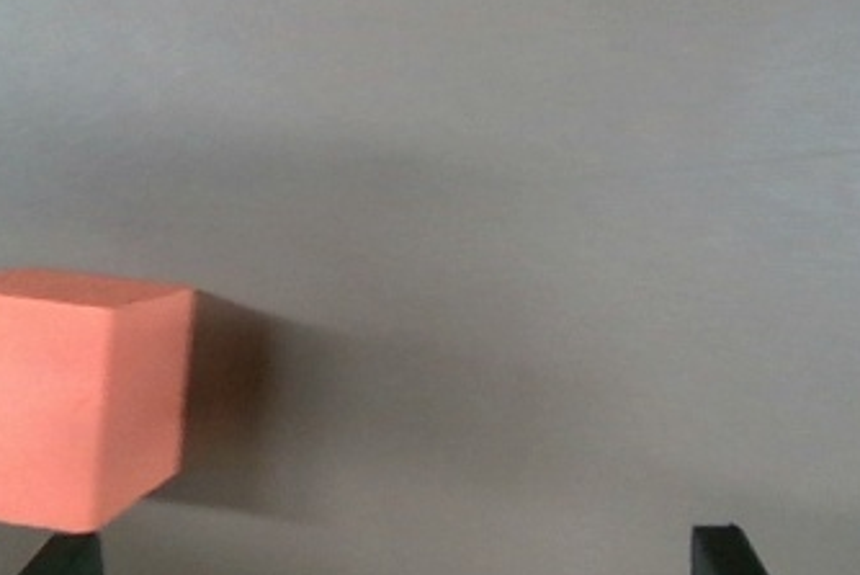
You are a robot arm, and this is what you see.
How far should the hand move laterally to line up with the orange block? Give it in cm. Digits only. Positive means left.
10.2

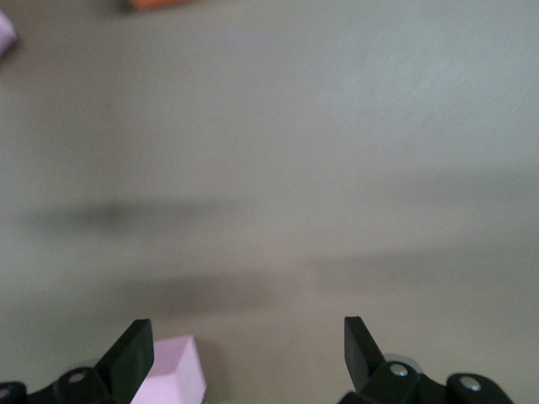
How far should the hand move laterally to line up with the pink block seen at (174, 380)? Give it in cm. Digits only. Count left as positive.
6.2

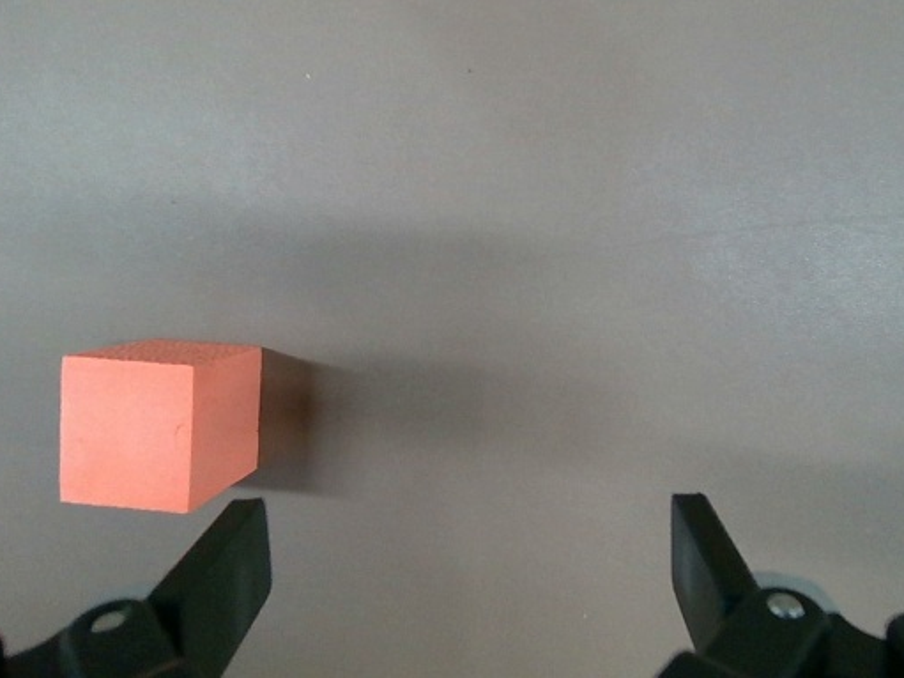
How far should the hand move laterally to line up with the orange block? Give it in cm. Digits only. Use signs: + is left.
13.6

